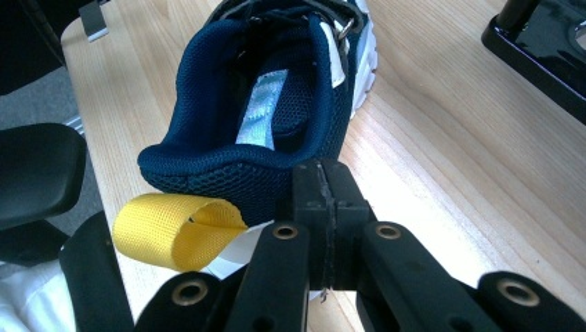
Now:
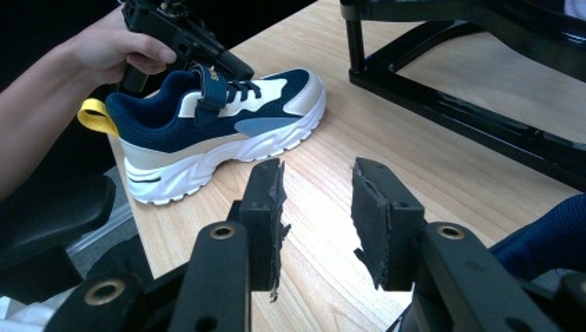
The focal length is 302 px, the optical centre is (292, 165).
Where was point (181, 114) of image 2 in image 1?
moved
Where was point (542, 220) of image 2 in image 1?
out of view
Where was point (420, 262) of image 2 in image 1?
on the gripper
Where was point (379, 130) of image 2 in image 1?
[539, 170]
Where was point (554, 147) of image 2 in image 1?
out of view
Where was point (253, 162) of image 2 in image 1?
hidden
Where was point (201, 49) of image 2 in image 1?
out of view
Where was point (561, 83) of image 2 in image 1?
out of view
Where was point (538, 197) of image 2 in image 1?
out of view
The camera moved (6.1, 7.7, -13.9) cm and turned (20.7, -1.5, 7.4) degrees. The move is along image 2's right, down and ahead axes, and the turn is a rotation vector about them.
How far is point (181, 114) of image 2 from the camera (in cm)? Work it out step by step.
Match in image 1: it moved, so can't triangulate
Estimated depth ≈ 26.7 cm
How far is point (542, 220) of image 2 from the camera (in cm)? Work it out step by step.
Match in image 1: out of view, so can't triangulate
Estimated depth ≈ 11.6 cm
